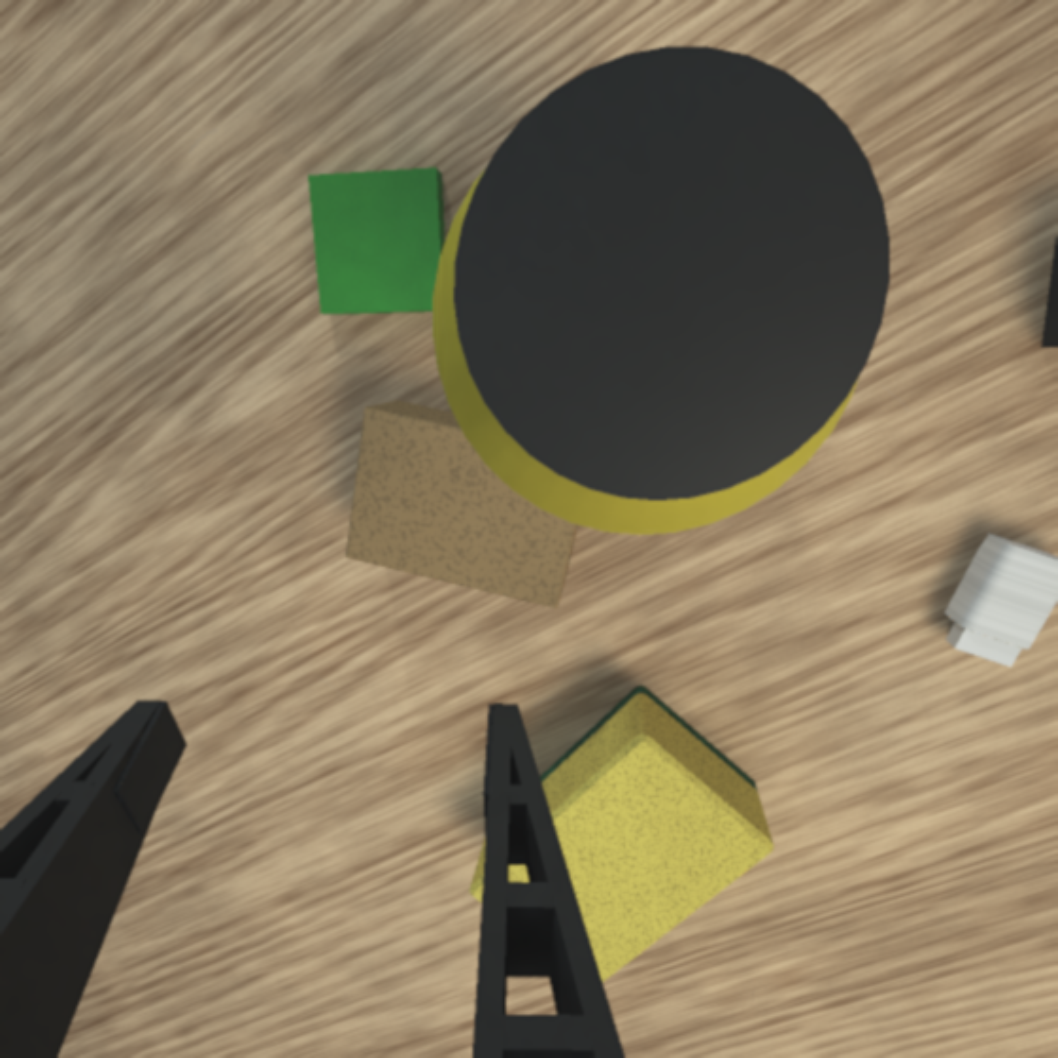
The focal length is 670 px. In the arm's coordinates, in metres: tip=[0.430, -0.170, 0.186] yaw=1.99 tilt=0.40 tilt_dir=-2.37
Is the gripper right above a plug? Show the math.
Plug: at (1002, 599)
Going straight down, the gripper lands at: (479, 540)
Offset right in the picture ≈ 0.178 m
Offset up in the picture ≈ -0.017 m
Picture right, in the arm's axes = (cos(yaw), sin(yaw)) = (cos(1.99), sin(1.99)) = (-0.407, 0.913)
Picture up, in the arm's axes = (-sin(yaw), cos(yaw)) = (-0.913, -0.407)
Move = offset right · picture right + offset up · picture up = 0.178 · (-0.407, 0.913) + (-0.017) · (-0.913, -0.407) = (-0.057, 0.169) m
Target = tip + move = (0.430, -0.170) + (-0.057, 0.169) = (0.373, -0.001) m
Distance to move = √((-0.057)² + 0.169²) = 0.178 m
Lined up (within 0.02 m)? 0.178 ≥ 0.02, so no
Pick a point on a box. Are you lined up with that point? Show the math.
Box: at (450, 511)
Going straight down, the gripper lands at: (479, 540)
Offset right in the picture ≈ -0.010 m
Offset up in the picture ≈ 0.010 m
Picture right, in the arm's axes = (cos(yaw), sin(yaw)) = (cos(1.99), sin(1.99)) = (-0.407, 0.913)
Picture up, in the arm's axes = (-sin(yaw), cos(yaw)) = (-0.913, -0.407)
Move = offset right · picture right + offset up · picture up = -0.010 · (-0.407, 0.913) + 0.010 · (-0.913, -0.407) = (-0.005, -0.013) m
Target = tip + move = (0.430, -0.170) + (-0.005, -0.013) = (0.425, -0.183) m
Distance to move = √((-0.005)² + (-0.013)²) = 0.014 m
Lined up (within 0.02 m)? 0.014 < 0.02, so yes
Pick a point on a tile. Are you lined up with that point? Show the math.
Tile: at (376, 238)
Going straight down, the gripper lands at: (479, 540)
Offset right in the picture ≈ -0.043 m
Offset up in the picture ≈ 0.101 m
Picture right, in the arm's axes = (cos(yaw), sin(yaw)) = (cos(1.99), sin(1.99)) = (-0.407, 0.913)
Picture up, in the arm's axes = (-sin(yaw), cos(yaw)) = (-0.913, -0.407)
Move = offset right · picture right + offset up · picture up = -0.043 · (-0.407, 0.913) + 0.101 · (-0.913, -0.407) = (-0.075, -0.080) m
Target = tip + move = (0.430, -0.170) + (-0.075, -0.080) = (0.355, -0.250) m
Distance to move = √((-0.075)² + (-0.080)²) = 0.110 m
Lined up (within 0.02 m)? 0.110 ≥ 0.02, so no
